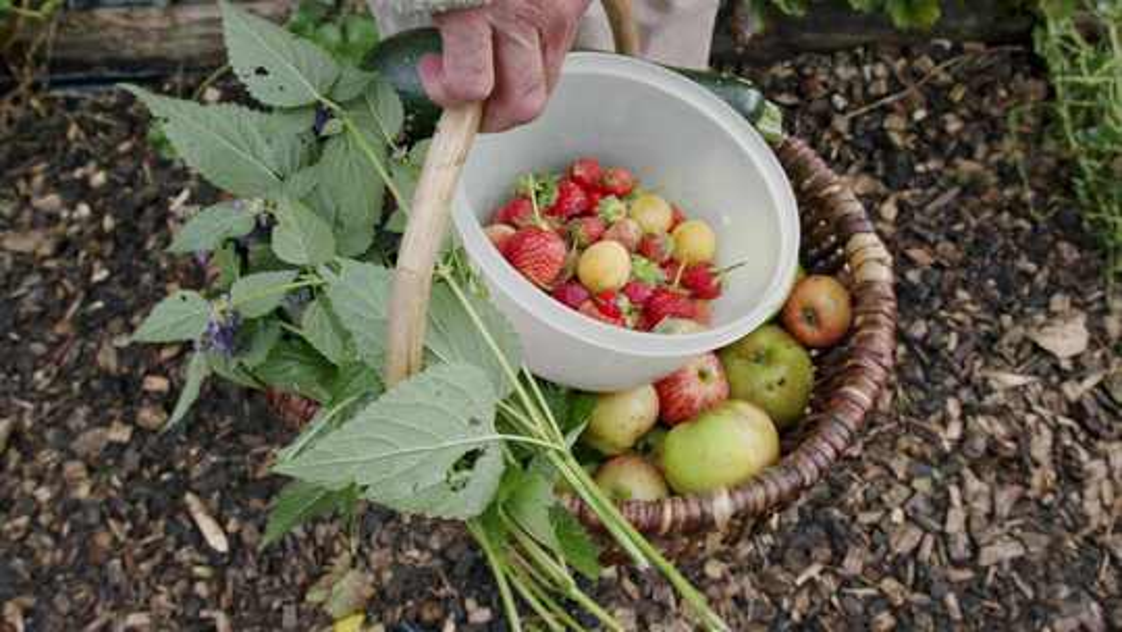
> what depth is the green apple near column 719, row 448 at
1025 mm
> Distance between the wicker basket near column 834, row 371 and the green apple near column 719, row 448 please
109 mm
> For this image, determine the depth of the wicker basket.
1083 mm
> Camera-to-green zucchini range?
1048 mm
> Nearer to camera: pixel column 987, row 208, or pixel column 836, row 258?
pixel column 836, row 258
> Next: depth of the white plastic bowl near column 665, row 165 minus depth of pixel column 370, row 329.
257 mm
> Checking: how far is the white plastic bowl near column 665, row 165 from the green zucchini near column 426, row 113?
179 mm
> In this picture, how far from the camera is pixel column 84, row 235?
1279 mm
